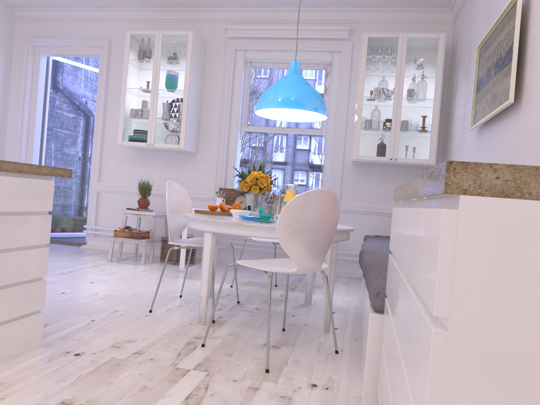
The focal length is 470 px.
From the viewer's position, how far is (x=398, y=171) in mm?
5060

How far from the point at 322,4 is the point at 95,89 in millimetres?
3533

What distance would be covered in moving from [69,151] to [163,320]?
4494 millimetres

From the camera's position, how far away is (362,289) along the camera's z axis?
3.96 metres

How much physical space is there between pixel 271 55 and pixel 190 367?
13.5 feet

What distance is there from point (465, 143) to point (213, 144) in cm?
279

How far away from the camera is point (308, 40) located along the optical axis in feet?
17.2

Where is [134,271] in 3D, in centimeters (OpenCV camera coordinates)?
(-127, 64, 436)

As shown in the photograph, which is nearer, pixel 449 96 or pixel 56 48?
pixel 449 96

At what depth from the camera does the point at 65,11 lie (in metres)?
5.81

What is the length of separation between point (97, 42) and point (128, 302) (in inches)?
153

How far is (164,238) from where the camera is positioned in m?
5.08

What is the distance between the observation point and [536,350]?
2.00 feet

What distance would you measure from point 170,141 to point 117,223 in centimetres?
131

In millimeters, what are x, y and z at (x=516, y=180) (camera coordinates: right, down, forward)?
(323, -29, 615)

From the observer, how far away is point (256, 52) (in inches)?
213

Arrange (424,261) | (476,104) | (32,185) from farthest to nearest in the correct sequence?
(476,104) > (32,185) > (424,261)

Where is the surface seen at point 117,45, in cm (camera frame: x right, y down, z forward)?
(-186, -192, 571)

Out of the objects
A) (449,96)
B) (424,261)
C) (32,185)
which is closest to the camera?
(424,261)

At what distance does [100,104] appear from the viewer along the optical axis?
5724mm

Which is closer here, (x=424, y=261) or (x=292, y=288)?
(x=424, y=261)

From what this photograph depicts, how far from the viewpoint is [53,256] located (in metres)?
4.85

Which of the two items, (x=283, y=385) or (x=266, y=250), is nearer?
(x=283, y=385)
